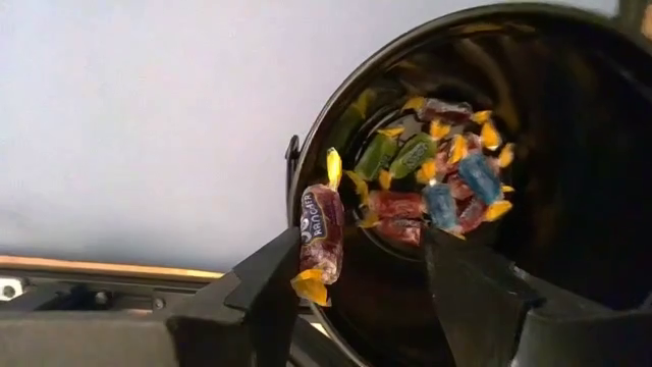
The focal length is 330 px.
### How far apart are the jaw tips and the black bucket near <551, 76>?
126 millimeters in a straight line.

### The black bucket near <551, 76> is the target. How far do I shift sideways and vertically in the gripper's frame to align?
It's 94 millimeters to the right and 51 millimeters up in the gripper's frame.

